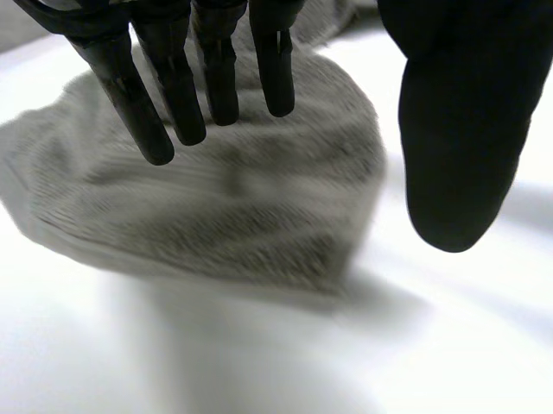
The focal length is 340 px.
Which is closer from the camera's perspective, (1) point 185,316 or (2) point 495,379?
(2) point 495,379

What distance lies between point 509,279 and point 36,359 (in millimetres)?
252

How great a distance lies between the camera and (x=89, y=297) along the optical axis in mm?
198

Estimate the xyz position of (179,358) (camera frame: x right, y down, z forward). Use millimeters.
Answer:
(-50, 76, 173)

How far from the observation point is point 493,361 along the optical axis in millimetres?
155

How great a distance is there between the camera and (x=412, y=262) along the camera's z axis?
186mm

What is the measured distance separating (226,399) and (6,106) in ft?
1.400

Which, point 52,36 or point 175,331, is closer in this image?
point 175,331

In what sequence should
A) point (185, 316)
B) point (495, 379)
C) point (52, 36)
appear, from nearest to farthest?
point (495, 379), point (185, 316), point (52, 36)

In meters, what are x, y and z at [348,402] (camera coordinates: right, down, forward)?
(0.032, 0.088, 0.153)

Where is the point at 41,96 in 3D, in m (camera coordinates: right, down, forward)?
(-0.277, -0.134, 0.395)

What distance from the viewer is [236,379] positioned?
0.540 feet

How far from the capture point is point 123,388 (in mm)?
167

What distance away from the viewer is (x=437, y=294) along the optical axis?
0.175 metres

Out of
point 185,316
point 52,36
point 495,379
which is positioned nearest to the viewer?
point 495,379

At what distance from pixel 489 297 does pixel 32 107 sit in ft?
1.506

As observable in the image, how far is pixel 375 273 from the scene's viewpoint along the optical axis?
0.606 feet

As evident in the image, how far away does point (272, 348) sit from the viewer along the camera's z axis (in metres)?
0.172

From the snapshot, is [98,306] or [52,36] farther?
[52,36]

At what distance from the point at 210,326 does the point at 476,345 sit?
13.2 centimetres

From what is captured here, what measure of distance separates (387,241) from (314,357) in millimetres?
76

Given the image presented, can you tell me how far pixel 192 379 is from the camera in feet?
0.547
